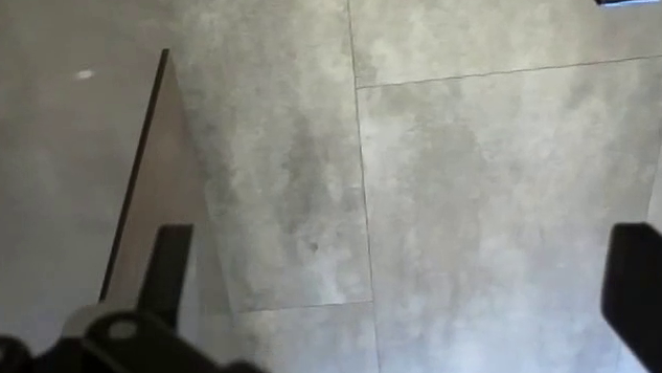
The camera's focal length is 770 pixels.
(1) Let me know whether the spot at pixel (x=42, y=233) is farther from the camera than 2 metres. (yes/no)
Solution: No
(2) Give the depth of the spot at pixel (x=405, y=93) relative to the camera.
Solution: It's 1.071 metres away.
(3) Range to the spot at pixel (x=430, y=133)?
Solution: Close to 1.114 metres.
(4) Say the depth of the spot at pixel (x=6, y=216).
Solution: It's roughly 1.134 metres from the lens.
